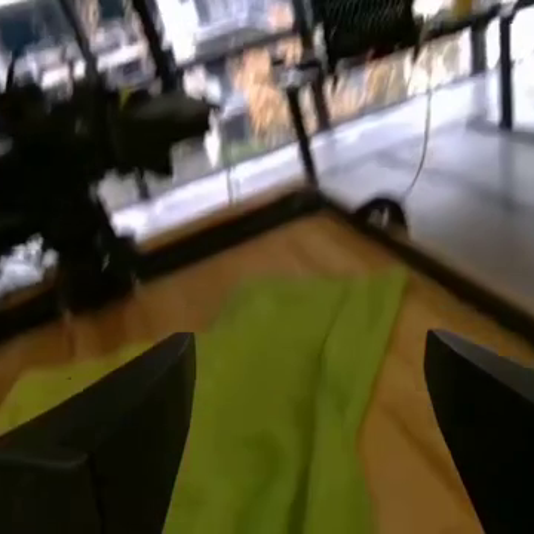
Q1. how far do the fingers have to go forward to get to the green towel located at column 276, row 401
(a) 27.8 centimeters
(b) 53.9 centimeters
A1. a

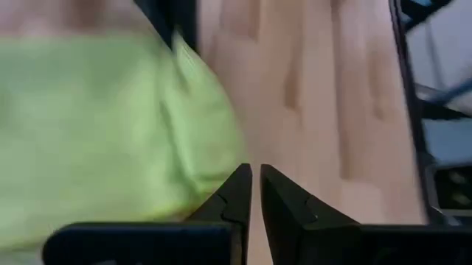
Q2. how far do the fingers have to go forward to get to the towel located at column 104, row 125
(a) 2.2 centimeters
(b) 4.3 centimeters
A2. b

